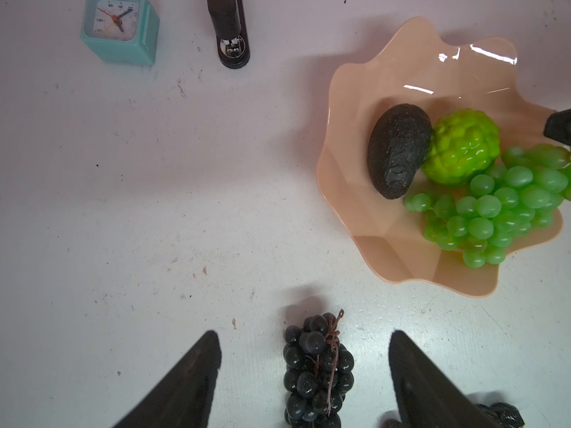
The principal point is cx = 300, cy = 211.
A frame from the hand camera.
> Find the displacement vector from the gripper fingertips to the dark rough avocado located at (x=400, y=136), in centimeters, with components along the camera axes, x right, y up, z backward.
9.5, 11.8, -13.8
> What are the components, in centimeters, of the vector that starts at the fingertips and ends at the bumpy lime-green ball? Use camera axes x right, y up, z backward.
15.2, 11.4, -13.1
